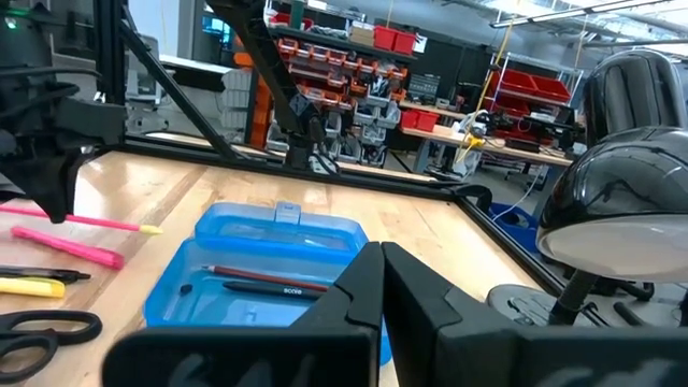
Depth-wise, pixel column 662, row 263 or the dark pen at column 274, row 289: which comes first?
pixel column 662, row 263
Between pixel column 662, row 263 and the red pencil at column 252, row 275, what's the distance? Use centimeters. Just the number.
33.5
Give me the depth of the red pencil at column 252, row 275. Use centimeters. Just the number.
37.0
How far away does pixel column 657, row 26 sit from the point where this was shot? Use centimeters. Just the number.
400.9
Estimate depth: pixel column 271, row 55. Use centimeters. Just the number.
57.5
closer to camera: pixel column 578, row 267 or pixel column 327, row 200?
pixel column 578, row 267
